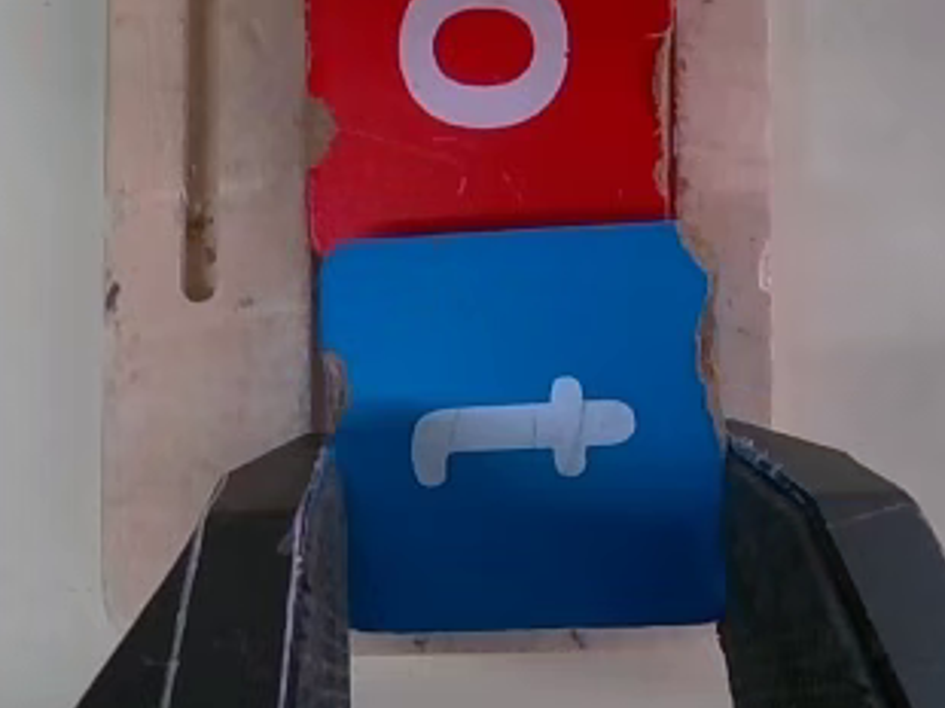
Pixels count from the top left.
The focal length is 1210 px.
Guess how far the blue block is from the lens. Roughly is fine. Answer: 9 cm.
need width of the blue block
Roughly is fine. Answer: 3 cm.
